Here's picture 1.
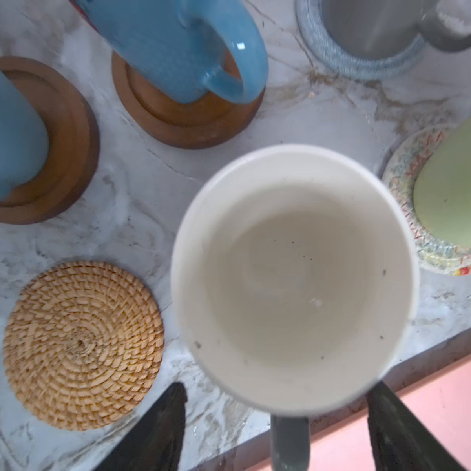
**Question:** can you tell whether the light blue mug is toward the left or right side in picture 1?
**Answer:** Left

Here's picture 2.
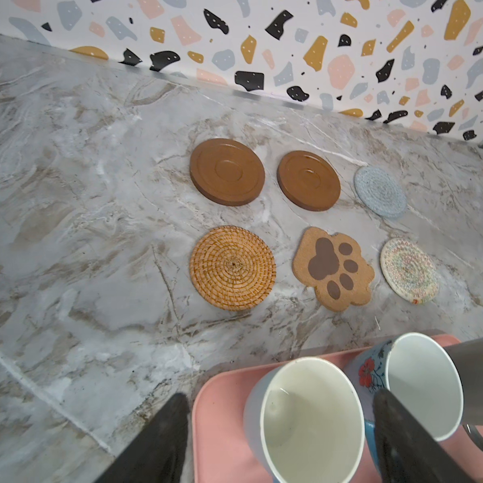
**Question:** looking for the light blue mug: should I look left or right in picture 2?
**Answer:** Right

